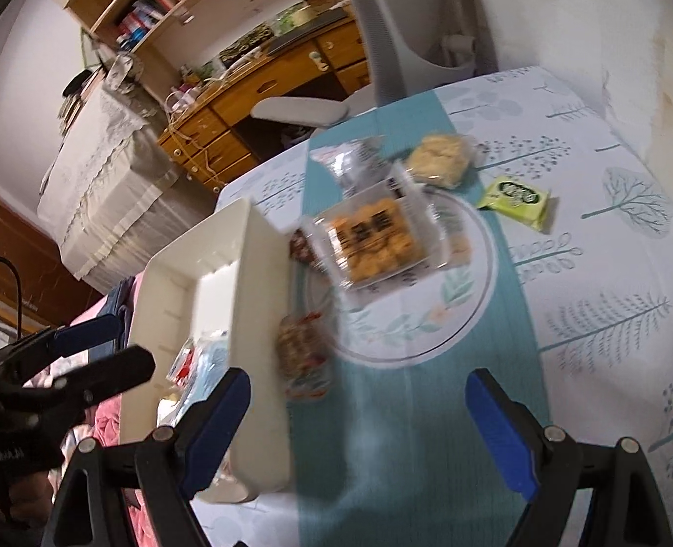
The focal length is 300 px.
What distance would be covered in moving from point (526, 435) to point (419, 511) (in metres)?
0.182

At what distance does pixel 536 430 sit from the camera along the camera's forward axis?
6.3cm

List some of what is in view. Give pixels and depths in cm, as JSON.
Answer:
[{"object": "table", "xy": [603, 254], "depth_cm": 19.0}, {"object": "small green sachet", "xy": [519, 197], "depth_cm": 23.8}]

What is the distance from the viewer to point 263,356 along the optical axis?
260mm

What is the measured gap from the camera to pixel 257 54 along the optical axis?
2.919 feet

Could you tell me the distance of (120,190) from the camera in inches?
46.11

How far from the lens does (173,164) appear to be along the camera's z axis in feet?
4.174

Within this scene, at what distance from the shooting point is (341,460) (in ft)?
0.742

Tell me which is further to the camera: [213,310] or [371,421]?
[213,310]

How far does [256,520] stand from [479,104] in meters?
0.588

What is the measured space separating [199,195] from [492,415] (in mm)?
1590

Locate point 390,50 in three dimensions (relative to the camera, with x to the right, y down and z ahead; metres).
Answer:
(0.078, -0.358, 0.378)

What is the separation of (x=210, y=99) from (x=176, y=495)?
1.258 m

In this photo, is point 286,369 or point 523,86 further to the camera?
point 523,86

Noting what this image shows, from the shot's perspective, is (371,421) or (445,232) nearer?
(371,421)

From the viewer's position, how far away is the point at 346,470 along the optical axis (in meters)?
0.220

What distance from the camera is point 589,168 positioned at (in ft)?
0.740

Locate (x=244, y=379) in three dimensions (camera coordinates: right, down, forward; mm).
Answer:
(-36, 40, 108)
